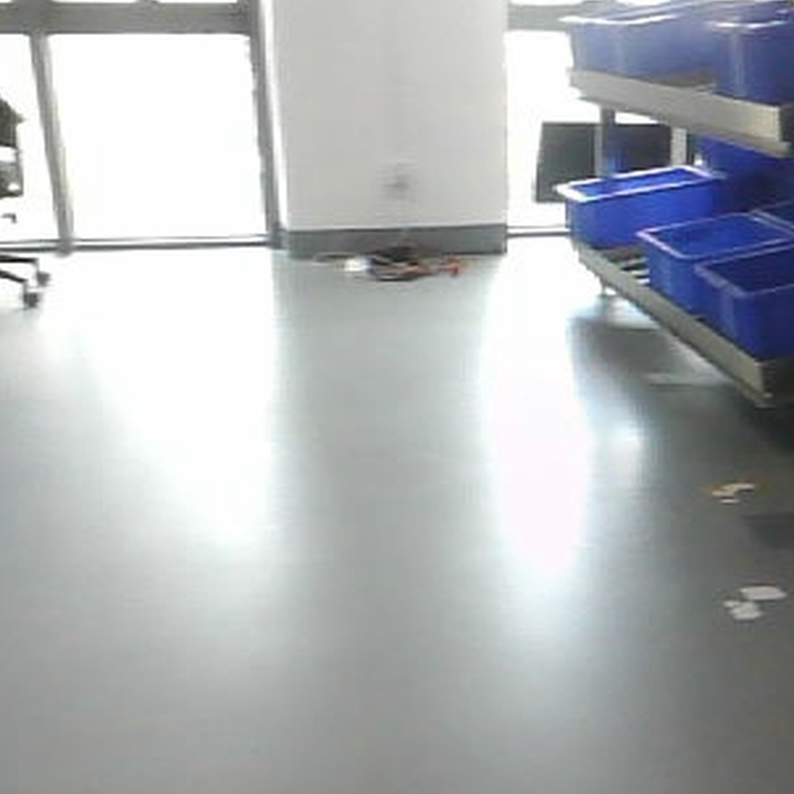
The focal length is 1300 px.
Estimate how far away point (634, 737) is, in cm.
188.0
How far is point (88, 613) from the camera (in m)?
2.25
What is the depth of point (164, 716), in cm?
192.2
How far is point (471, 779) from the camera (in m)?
1.76
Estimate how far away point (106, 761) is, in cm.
181.7
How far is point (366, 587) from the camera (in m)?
2.33
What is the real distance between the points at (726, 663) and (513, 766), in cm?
45.2
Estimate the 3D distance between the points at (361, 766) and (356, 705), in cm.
17.0
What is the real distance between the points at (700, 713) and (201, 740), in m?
0.73
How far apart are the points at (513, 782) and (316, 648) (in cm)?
52.2
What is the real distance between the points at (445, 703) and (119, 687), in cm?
50.7
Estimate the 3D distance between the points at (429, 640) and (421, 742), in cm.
29.4
